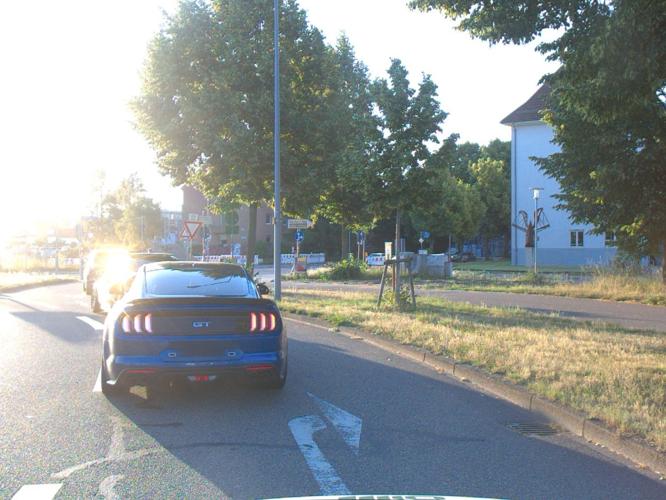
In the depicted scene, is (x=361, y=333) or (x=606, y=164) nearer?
(x=361, y=333)

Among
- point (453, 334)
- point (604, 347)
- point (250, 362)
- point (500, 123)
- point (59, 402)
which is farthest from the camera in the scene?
point (500, 123)

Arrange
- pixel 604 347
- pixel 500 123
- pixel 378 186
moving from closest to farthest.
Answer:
1. pixel 604 347
2. pixel 378 186
3. pixel 500 123

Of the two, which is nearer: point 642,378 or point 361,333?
point 642,378

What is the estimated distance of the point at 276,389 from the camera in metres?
7.24

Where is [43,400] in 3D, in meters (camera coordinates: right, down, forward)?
(-3.04, 1.51, 7.20)

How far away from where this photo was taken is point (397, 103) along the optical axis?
15.5 meters

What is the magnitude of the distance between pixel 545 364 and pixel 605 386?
1463 mm

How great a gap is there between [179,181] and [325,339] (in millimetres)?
14486

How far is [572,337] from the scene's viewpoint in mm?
11741

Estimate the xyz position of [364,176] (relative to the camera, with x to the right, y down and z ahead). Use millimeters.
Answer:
(765, -1666, 16067)

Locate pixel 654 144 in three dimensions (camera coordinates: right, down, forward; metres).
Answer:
(9.19, -2.86, 18.91)

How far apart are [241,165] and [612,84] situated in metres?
14.3

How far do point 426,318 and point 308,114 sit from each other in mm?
14617

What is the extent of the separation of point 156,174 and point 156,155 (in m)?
1.73

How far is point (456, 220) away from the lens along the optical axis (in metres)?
70.7

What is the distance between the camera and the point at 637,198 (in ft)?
63.8

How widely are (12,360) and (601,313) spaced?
1257 centimetres

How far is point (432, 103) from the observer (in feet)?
52.7

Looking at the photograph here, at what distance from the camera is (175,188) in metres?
25.3

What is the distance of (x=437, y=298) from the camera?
21.5 metres

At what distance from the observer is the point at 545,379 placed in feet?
25.4
